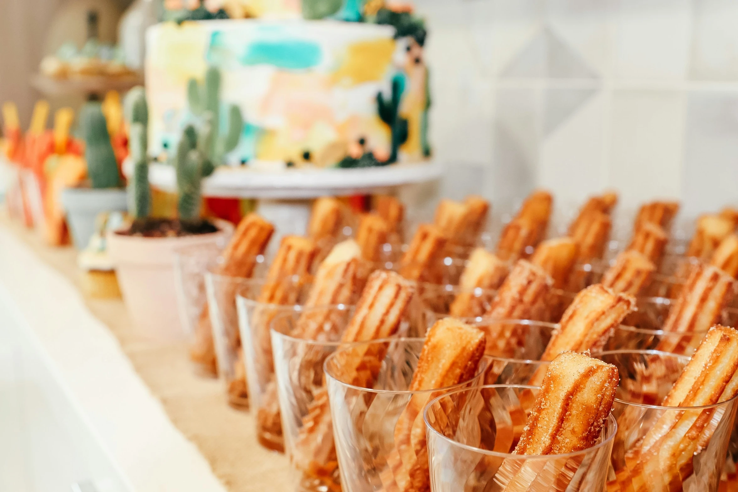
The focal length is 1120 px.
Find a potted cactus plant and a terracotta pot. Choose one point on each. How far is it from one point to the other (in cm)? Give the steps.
Potted cactus plant: pixel (167, 235), depth ≈ 87.7 cm
Terracotta pot: pixel (155, 278), depth ≈ 84.9 cm
Offset across the image ≈ 3.3 cm
Depth offset = 87.7 − 84.9 = 2.8 cm
Straight-line distance = √(offset across the image² + depth offset²) = √(3.3² + 2.8²) = 4.3 cm
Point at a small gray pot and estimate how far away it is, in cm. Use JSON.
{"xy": [89, 209], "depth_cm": 109.3}
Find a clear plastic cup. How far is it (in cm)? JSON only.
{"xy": [263, 354], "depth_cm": 65.0}
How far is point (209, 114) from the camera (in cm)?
89.8
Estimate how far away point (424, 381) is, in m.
0.547
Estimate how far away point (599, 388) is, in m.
0.503
